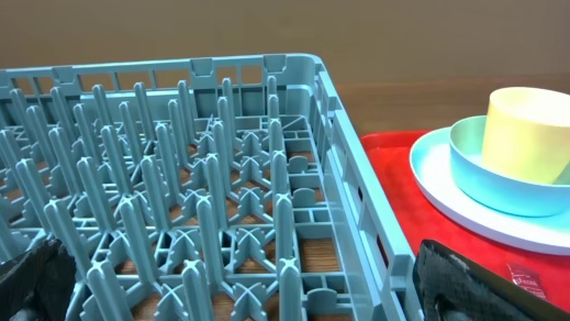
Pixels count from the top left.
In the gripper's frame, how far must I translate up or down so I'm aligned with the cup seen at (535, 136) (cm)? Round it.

6 cm down

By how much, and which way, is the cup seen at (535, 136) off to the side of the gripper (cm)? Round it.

24 cm right

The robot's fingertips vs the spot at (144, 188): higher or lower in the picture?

lower

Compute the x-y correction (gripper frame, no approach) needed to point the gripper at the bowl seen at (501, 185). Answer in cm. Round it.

22 cm right / 10 cm down

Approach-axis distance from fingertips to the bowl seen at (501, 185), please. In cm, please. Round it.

18 cm

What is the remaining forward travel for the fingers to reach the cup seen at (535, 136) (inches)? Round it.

8 in

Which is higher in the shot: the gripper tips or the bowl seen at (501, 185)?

the bowl seen at (501, 185)

